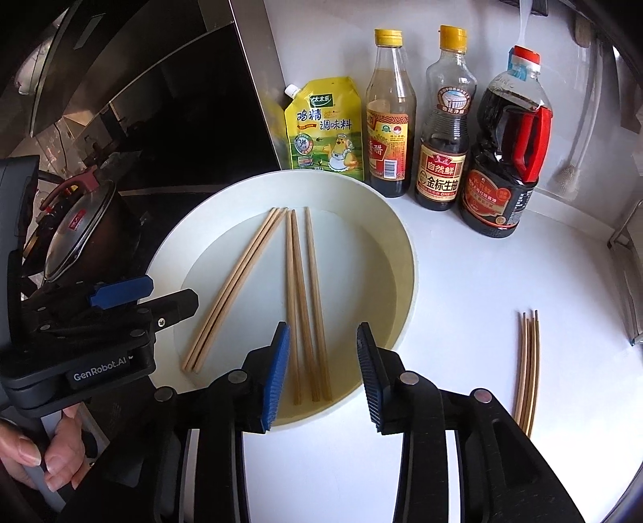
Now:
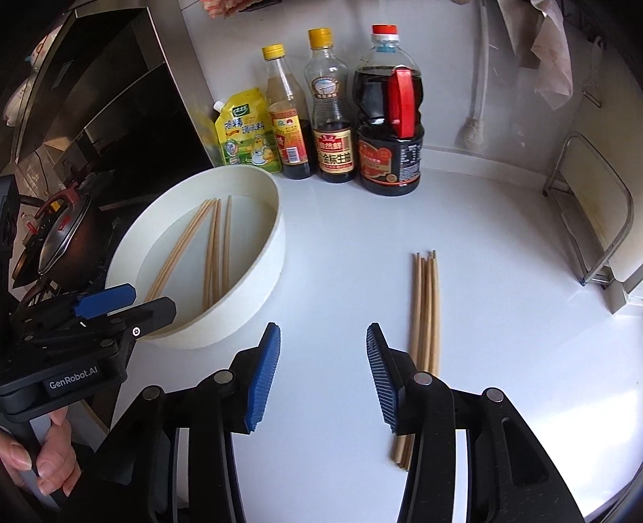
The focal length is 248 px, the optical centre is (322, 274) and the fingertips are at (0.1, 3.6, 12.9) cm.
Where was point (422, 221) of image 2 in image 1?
[522, 271]
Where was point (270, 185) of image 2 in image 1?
[378, 206]
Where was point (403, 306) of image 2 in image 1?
[510, 367]
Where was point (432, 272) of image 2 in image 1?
[536, 334]
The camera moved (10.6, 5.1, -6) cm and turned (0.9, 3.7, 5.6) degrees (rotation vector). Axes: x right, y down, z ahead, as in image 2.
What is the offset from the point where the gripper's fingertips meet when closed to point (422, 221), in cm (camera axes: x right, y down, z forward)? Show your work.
Same point in image 1: (522, 271)
Lens distortion: too large to triangulate
Depth ≈ 32.5 cm
Right of the camera ≈ 14.1 cm
Down from the camera ≈ -7.5 cm
From the fingertips = (right, down, depth) - fingertips = (14.1, -7.5, 32.5) - (0.1, 3.6, 12.9) = (14.0, -11.1, 19.6) cm
Between the fingers? no
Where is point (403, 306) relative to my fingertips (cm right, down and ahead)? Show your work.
Same point in image 1: (510, 367)
Lens distortion: too large to triangulate
Depth ≈ 26.1 cm
Right of the camera ≈ 8.8 cm
Down from the camera ≈ 3.5 cm
From the fingertips = (right, down, depth) - fingertips = (8.8, 3.5, 26.1) - (0.1, 3.6, 12.9) = (8.7, -0.1, 13.2) cm
Between the fingers? no
